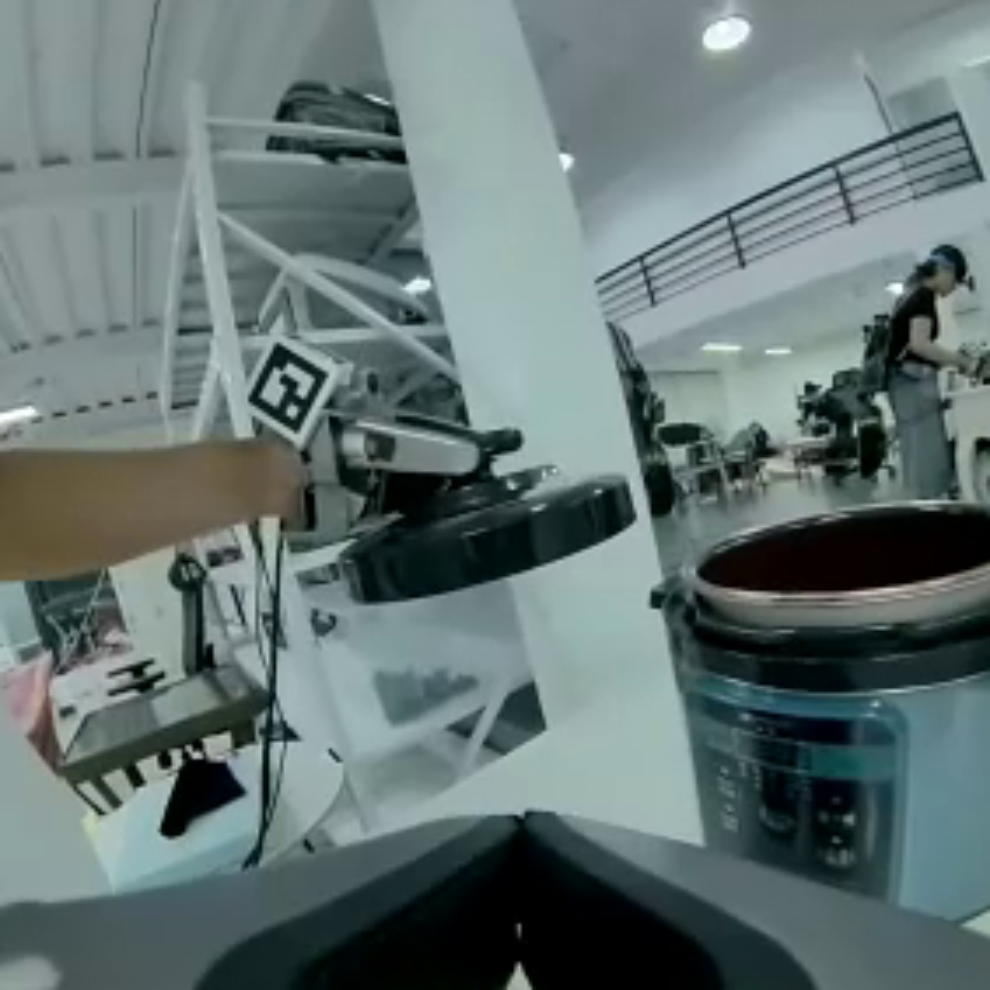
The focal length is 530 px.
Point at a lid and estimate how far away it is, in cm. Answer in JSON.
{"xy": [456, 529], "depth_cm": 32.6}
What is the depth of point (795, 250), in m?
5.370
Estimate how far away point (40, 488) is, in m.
0.307
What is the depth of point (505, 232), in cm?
95.7
